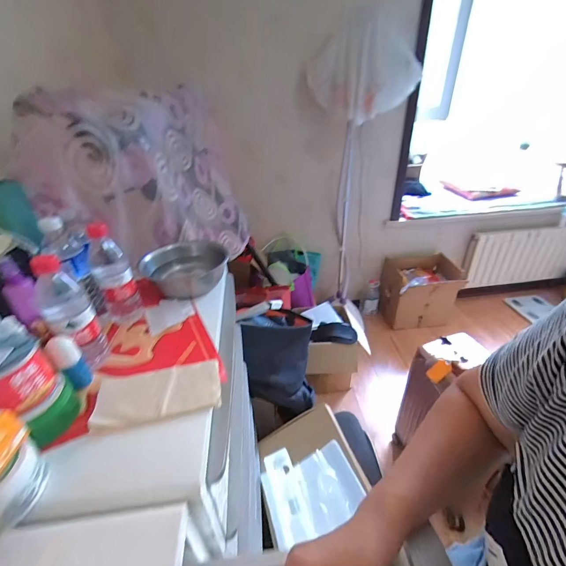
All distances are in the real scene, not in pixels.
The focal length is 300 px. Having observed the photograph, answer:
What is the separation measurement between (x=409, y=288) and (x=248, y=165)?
119.4cm

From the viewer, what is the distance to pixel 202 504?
365mm

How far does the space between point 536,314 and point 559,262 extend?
39.2 cm

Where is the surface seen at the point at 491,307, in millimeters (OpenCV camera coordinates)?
(1518, 178, 2184)

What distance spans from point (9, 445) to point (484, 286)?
2.62 m

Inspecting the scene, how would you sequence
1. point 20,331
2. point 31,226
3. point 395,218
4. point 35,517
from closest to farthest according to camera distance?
point 35,517 → point 20,331 → point 31,226 → point 395,218

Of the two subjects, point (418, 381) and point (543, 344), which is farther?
point (418, 381)

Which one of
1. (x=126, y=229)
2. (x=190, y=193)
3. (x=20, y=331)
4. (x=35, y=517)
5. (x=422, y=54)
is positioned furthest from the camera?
(x=422, y=54)

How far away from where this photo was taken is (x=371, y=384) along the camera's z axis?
167.5 cm

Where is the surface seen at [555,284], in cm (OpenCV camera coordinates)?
(196.1, 1.1, 215.9)

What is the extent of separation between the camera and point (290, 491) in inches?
36.87

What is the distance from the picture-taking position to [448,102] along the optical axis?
1.75m

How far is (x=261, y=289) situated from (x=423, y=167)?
5.054ft

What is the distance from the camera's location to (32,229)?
52.3 centimetres

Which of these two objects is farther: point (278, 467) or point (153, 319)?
point (278, 467)

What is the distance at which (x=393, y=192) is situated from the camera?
2.13 m

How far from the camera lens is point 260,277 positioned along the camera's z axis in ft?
5.41

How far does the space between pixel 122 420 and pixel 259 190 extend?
1.55 metres

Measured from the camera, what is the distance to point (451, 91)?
1.75m

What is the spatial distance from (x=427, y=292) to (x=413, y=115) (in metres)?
1.00

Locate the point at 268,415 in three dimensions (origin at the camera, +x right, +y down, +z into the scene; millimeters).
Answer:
(-68, 624, 1412)

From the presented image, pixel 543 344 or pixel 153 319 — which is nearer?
pixel 543 344

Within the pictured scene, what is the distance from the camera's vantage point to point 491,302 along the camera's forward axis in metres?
2.21
